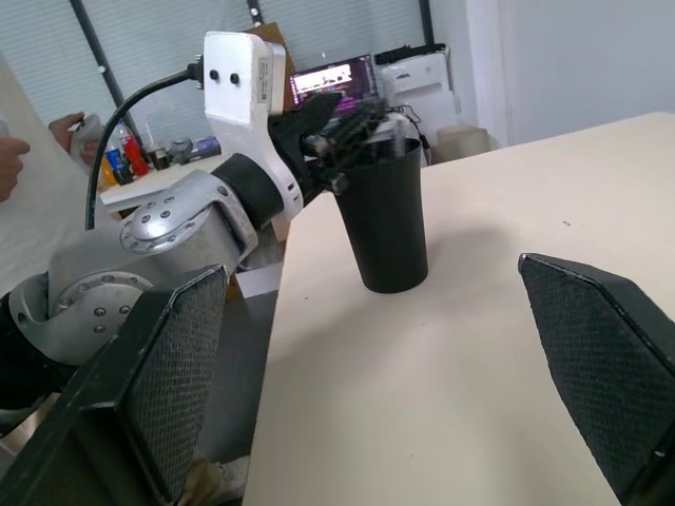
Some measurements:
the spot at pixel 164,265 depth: 213 millimetres
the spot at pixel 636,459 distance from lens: 65 millimetres
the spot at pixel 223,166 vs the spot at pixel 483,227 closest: the spot at pixel 223,166
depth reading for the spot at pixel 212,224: 227 millimetres
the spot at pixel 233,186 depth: 241 millimetres
